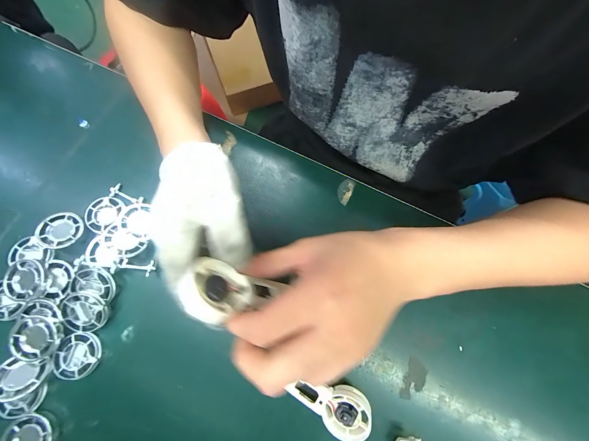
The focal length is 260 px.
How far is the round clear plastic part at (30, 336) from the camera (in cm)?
22.6
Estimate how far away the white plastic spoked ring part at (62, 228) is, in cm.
26.2
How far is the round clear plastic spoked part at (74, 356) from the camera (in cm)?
23.4
